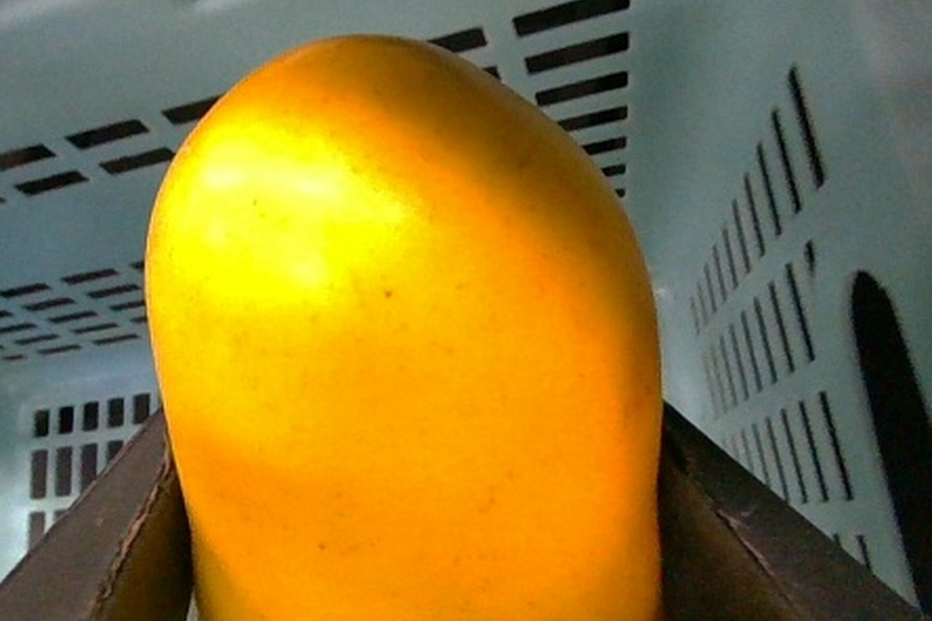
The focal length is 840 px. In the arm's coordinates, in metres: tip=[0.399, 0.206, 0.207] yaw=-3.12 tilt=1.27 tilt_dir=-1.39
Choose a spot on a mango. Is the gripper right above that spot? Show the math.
Mango: pixel (404, 422)
Spot straight below the gripper: (416, 428)
Gap right in the picture ≈ 0.010 m
Gap up in the picture ≈ -0.014 m
Picture right, in the arm's axes = (cos(yaw), sin(yaw)) = (cos(-3.12), sin(-3.12)) = (-1.000, -0.022)
Picture up, in the arm's axes = (-sin(yaw), cos(yaw)) = (0.022, -1.000)
Move = gap right × picture right + gap up × picture up = 0.010 × (-1.000, -0.022) + (-0.014) × (0.022, -1.000) = (-0.010, 0.014) m
New position = tip + move = (0.399, 0.206) + (-0.010, 0.014) = (0.389, 0.220) m
Distance to move = √((-0.010)² + 0.014²) = 0.017 m
Lined up (within 0.02 m)? 0.017 < 0.02, so yes
